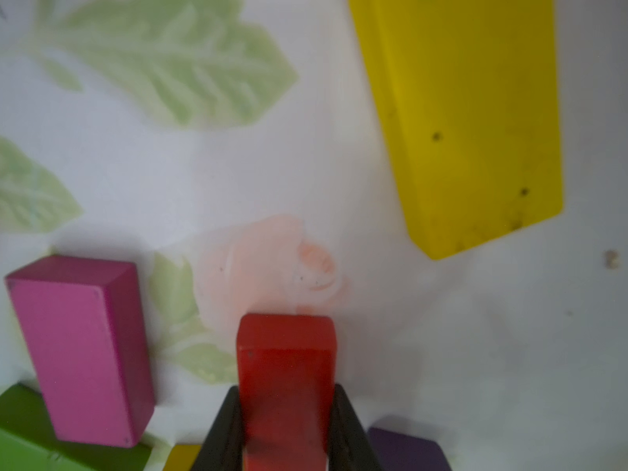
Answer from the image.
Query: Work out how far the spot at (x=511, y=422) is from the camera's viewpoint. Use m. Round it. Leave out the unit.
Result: 0.11
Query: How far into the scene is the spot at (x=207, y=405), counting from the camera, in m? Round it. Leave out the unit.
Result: 0.10
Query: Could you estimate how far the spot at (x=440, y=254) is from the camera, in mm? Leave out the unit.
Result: 67
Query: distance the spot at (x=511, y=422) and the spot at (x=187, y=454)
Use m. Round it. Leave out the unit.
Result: 0.13
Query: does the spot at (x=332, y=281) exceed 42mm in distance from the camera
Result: Yep.
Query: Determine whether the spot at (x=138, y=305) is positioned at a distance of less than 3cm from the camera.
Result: Nope.
